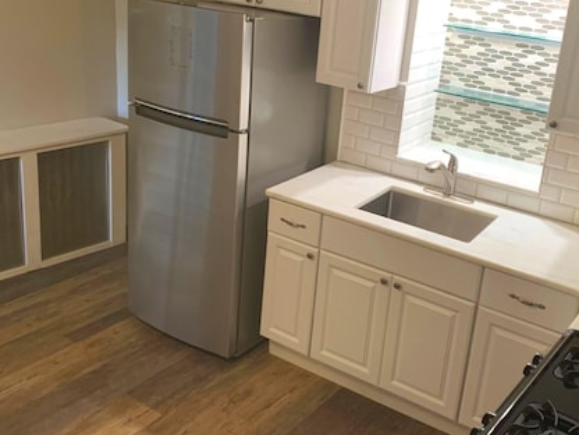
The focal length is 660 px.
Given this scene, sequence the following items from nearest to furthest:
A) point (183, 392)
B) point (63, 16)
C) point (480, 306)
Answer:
point (480, 306), point (183, 392), point (63, 16)

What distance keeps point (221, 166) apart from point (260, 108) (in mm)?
307

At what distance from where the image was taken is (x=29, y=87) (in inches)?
153

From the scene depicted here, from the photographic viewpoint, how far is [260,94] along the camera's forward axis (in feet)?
9.33

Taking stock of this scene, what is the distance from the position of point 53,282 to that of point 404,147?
2.12 m

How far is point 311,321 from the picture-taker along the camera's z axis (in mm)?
3008

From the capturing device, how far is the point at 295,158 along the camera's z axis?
3191mm

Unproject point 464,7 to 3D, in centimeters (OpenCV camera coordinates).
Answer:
(82, -98, 297)

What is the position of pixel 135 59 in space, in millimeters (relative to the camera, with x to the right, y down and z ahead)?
(-700, -724, 3036)

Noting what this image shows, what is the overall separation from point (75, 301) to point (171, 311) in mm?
666

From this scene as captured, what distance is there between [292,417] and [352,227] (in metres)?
0.85

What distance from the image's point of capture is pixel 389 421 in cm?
286

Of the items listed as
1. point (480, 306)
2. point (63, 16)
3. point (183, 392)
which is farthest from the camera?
point (63, 16)

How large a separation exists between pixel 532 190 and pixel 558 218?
0.16 meters

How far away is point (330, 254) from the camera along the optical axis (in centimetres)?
283

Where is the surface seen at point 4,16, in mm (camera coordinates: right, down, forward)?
(-1530, -1089, 3634)

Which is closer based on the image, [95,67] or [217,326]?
[217,326]

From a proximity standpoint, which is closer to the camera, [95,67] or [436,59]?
[436,59]

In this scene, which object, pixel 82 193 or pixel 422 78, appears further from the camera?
pixel 82 193

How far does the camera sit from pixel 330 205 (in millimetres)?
2801

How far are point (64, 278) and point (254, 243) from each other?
1393 mm

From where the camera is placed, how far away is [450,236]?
2990mm

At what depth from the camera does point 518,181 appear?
9.44ft
